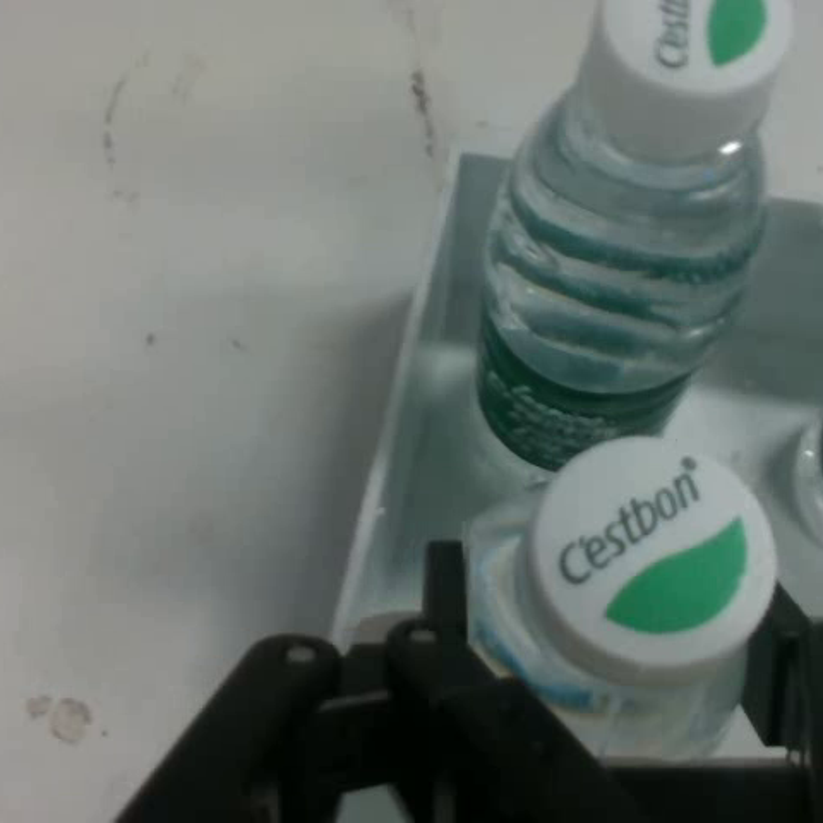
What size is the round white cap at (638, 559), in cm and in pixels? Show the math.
Actual span: about 3.3 cm
Opposite edges: (539, 509), (760, 620)
Span in the image = sqrt((760 - 539)^2 + (620 - 509)^2) = 247 px
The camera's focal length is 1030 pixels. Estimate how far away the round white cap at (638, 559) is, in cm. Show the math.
Distance = focal length * actual span / span in the image = 1030 * 3.3 / 247 = 13.8 cm
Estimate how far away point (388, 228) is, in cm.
37.8
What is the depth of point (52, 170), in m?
0.391
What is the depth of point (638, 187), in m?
0.193
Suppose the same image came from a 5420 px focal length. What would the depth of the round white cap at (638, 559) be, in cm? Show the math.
Distance = focal length * actual span / span in the image = 5420 * 3.3 / 247 = 72.4 cm
